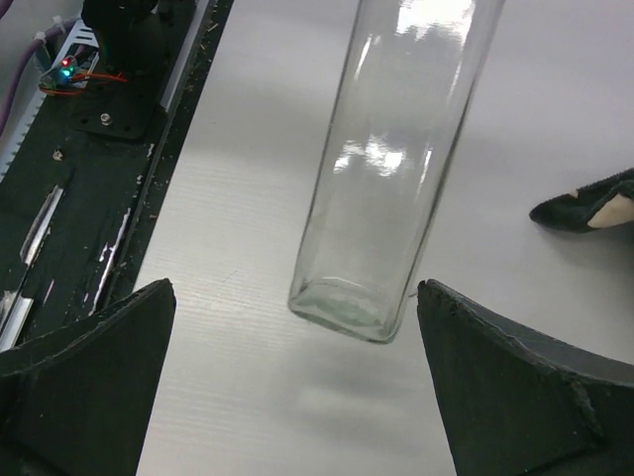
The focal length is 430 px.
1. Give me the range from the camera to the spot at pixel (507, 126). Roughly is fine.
0.45 m
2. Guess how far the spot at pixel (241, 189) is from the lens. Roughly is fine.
0.39 m
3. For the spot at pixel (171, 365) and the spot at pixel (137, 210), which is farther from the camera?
the spot at pixel (137, 210)
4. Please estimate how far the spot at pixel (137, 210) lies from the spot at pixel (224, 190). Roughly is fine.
0.08 m
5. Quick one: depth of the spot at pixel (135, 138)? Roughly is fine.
0.38 m
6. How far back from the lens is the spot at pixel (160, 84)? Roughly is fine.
0.41 m
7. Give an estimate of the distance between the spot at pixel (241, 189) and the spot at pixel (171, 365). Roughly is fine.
0.16 m
